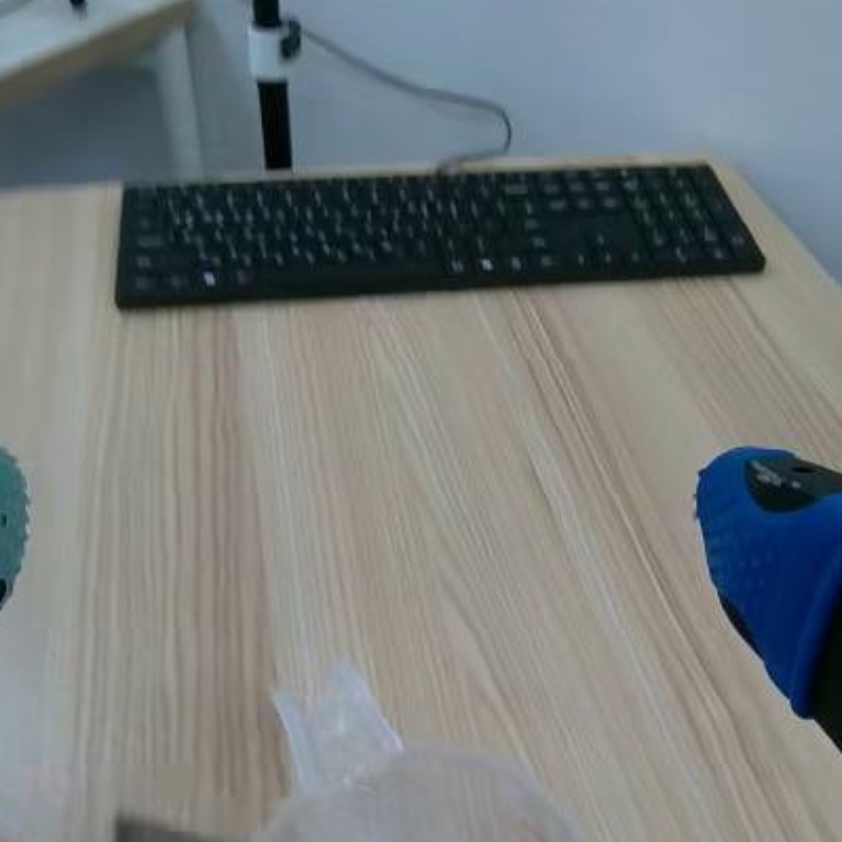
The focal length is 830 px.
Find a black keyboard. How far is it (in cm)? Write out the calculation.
Position in the image: (427, 228)
Edge pixels: (120, 247), (737, 212)
Apparent size = sqrt((737 - 120)**2 + (247 - 212)**2) = 618 px
Physical size ~ 41.2 cm
Depth = focal length * physical size / apparent size = 830 * 41.2 / 618 = 55.3 cm
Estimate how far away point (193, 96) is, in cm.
86.6
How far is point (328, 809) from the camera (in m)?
0.234
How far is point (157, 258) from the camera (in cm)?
49.8
